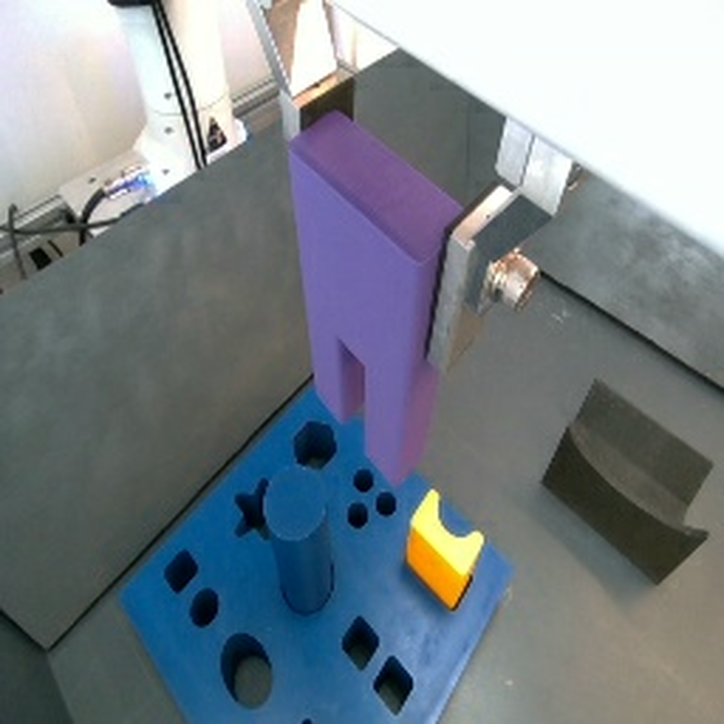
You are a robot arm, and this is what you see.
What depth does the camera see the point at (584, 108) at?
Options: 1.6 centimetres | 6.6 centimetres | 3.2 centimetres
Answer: 6.6 centimetres
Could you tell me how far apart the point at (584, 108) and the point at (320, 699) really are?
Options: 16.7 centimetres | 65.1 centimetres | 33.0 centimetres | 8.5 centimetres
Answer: 33.0 centimetres
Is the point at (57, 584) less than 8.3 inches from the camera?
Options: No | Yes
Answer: No
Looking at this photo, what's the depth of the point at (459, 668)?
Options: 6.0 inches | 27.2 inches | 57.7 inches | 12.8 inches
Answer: 12.8 inches
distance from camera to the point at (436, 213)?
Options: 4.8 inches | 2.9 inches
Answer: 4.8 inches
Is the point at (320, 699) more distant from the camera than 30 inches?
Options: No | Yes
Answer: No
